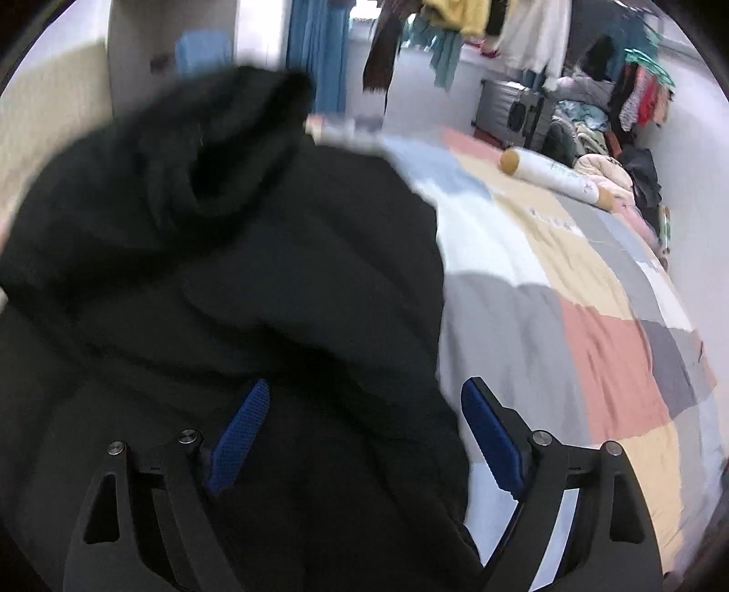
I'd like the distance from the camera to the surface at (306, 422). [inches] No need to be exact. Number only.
5
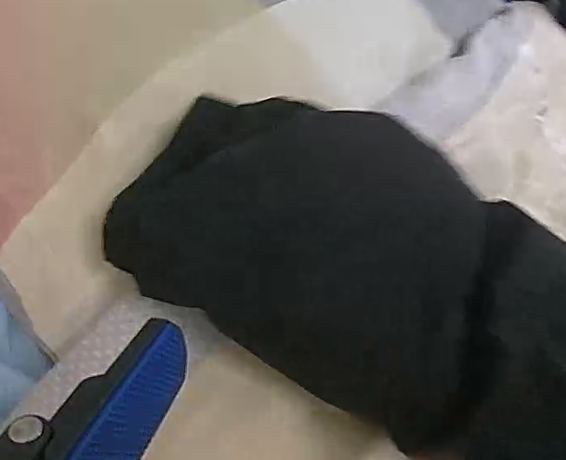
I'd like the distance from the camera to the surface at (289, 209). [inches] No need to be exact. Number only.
8
